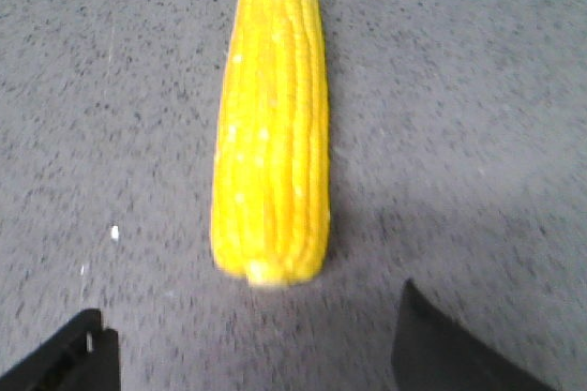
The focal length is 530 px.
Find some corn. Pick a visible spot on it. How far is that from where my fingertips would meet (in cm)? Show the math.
Where the fingertips would meet: at (256, 343), depth ≈ 11.7 cm
Corn: at (271, 137), depth ≈ 22.2 cm
Ahead = object depth - fingertip depth = 22.2 - 11.7 = 10.5 cm
Right of the fingertips ≈ 0.9 cm
Down from the fingertips ≈ -5.8 cm
Distance = sqrt(ahead^2 + right^2 + down^2) = sqrt(10.5^2 + 0.9^2 + (-5.8)^2) = 12.0 cm
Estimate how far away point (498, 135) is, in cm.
26.8
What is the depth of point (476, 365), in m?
0.084
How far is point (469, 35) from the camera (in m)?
0.287
